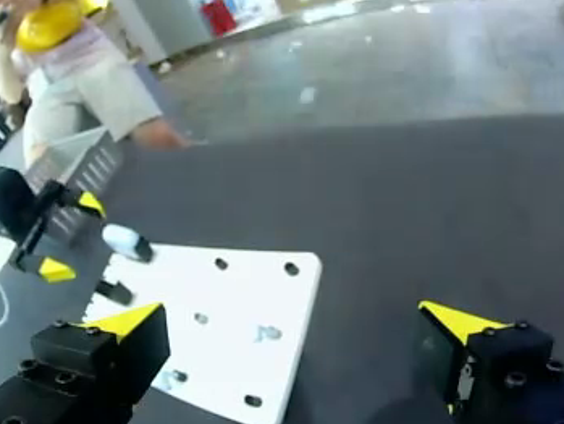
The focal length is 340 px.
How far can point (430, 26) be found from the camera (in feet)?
5.903

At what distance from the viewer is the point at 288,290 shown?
0.295 metres

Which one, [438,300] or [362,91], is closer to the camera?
[438,300]

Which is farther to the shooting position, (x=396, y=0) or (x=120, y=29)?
(x=120, y=29)

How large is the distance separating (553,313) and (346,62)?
78.30 inches

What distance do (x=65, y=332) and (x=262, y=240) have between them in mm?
286

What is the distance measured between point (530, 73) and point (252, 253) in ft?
5.258

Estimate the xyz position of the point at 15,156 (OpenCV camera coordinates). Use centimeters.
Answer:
(-148.8, -27.5, 145.6)

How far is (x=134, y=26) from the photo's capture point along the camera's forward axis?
9.824 ft

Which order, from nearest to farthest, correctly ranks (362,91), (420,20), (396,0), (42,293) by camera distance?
(42,293) < (362,91) < (420,20) < (396,0)

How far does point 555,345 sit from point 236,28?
3.529 meters

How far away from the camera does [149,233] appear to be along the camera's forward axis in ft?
1.448

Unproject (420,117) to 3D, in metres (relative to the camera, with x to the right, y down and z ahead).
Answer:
(0.593, -0.403, 1.344)

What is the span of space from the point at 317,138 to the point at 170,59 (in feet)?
11.811

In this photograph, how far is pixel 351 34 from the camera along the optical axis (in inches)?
83.96

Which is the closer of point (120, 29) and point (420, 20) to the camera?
point (420, 20)

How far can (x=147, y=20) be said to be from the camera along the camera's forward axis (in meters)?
2.974

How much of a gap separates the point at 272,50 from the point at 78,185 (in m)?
2.312

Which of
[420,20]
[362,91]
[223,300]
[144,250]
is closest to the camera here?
[223,300]

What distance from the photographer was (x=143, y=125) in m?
1.065

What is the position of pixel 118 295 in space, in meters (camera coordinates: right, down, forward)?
(-0.194, 0.100, 0.365)

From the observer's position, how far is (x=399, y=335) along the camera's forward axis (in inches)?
9.20

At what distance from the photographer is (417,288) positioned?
0.249m
